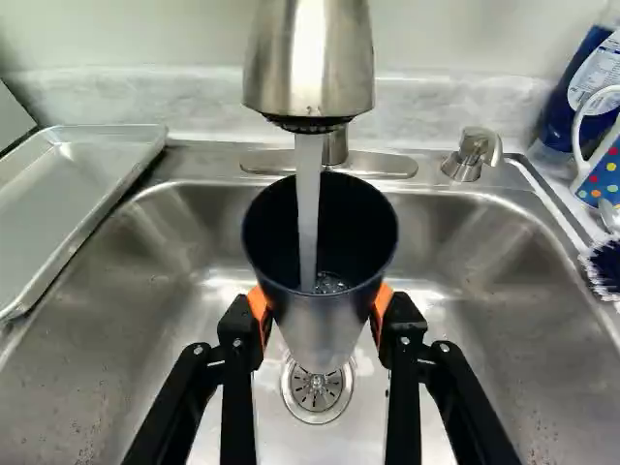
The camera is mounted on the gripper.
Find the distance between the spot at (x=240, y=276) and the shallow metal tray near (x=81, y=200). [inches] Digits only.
9.7
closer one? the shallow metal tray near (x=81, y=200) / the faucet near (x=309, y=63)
faucet
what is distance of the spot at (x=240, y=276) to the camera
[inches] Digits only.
17.4
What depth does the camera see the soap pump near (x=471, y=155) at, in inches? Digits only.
12.1
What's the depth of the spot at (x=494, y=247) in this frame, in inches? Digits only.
12.7
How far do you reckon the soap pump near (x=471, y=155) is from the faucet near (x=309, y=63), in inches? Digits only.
12.4
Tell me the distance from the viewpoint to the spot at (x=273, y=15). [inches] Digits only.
3.1
